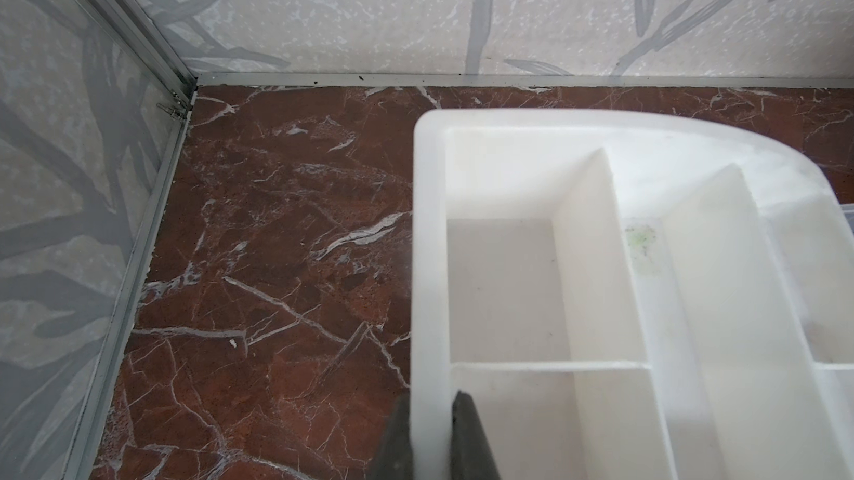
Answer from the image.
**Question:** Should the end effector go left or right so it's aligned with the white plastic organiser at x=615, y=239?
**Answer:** Right!

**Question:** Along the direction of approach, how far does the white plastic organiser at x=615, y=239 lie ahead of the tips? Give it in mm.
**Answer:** Still 54 mm.

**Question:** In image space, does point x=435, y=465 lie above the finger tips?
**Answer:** No.

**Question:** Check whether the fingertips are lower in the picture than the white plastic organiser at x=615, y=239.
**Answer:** Yes.

